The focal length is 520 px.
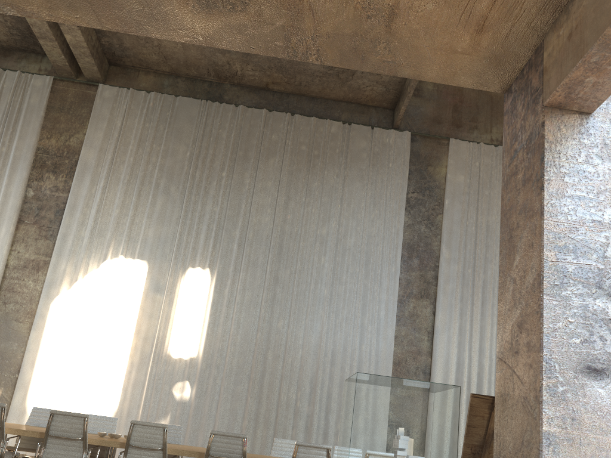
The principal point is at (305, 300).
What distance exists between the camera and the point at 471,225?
12.4m

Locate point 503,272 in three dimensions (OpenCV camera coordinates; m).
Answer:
(1.39, -0.19, 3.67)

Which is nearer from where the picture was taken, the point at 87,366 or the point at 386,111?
the point at 87,366

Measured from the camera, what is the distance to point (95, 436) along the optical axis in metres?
6.54

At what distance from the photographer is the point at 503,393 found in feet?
11.2

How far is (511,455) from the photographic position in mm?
3180

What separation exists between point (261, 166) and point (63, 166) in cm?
460

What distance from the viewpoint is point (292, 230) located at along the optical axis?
1208 cm

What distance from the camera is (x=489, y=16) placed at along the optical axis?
343 cm

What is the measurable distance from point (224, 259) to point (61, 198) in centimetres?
406

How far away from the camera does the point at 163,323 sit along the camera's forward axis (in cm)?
1133

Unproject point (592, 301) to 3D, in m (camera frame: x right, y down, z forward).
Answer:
(1.69, 0.01, 3.10)

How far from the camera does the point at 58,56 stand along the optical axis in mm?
12064

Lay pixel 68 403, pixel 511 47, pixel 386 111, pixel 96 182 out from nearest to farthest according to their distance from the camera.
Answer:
pixel 511 47 → pixel 68 403 → pixel 96 182 → pixel 386 111

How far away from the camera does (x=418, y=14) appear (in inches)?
137

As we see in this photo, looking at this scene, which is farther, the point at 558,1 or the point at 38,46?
the point at 38,46

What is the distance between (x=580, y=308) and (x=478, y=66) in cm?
198

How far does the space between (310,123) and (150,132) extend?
12.6 feet

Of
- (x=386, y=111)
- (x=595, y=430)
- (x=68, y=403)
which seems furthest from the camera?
(x=386, y=111)

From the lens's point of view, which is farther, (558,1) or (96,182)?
(96,182)

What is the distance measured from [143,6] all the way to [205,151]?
8.87 m

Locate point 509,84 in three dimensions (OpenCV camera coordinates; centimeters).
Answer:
(156, -165, 402)

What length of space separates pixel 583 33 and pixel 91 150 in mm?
11479
